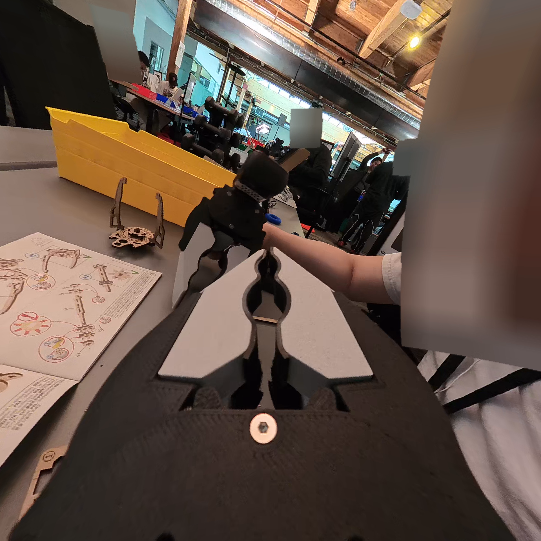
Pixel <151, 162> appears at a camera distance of 0.372 m.
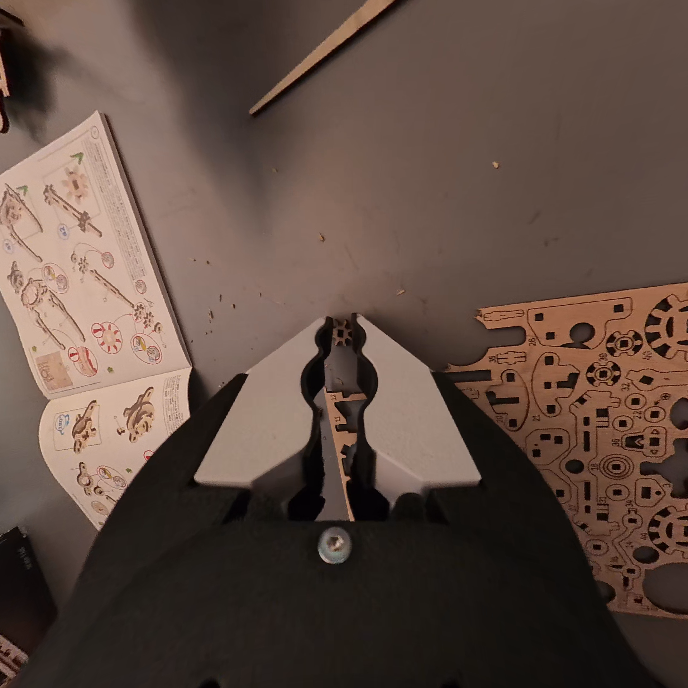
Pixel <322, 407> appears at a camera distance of 0.172 m.
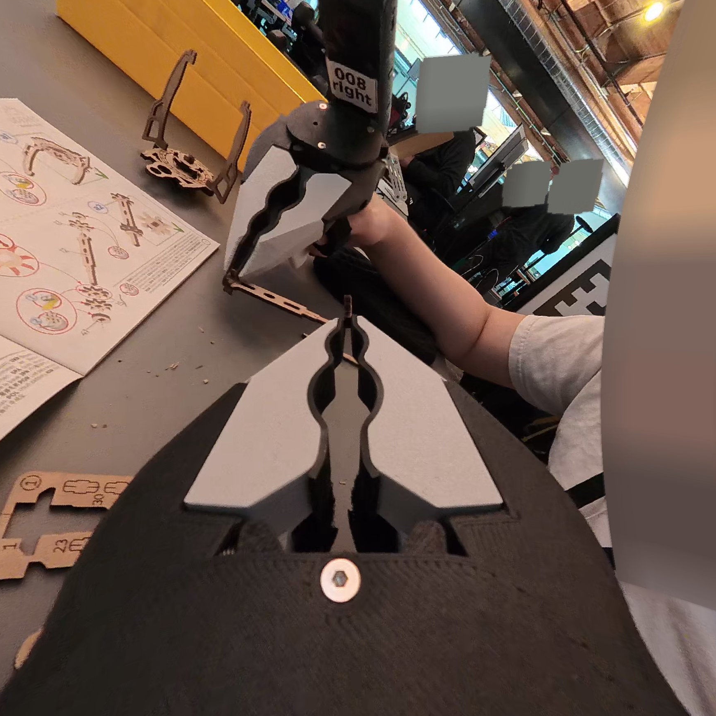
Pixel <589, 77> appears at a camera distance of 4.633 m.
